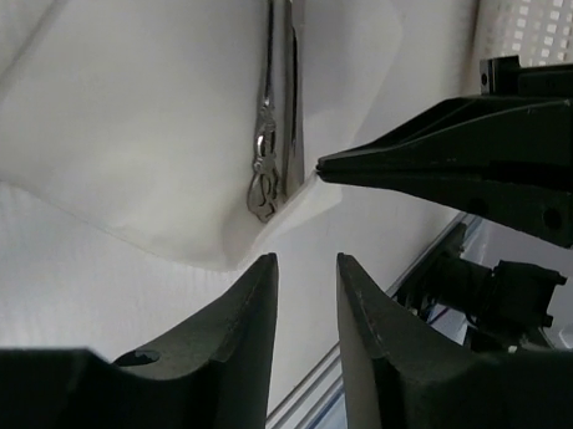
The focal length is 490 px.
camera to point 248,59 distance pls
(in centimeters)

21.8 cm

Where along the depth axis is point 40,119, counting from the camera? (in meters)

0.153 m

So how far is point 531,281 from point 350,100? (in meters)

0.347 m

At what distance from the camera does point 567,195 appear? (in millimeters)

168 mm

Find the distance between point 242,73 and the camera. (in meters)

0.218 m

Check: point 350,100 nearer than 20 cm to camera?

nope

